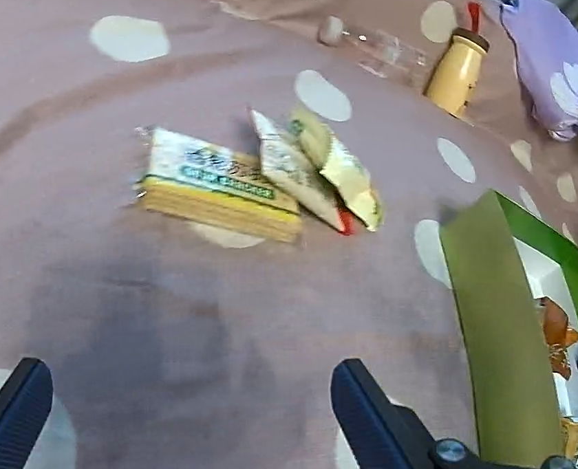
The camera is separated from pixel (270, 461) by 185 mm.
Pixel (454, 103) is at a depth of 595 mm.
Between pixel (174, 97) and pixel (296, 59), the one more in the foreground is pixel (174, 97).
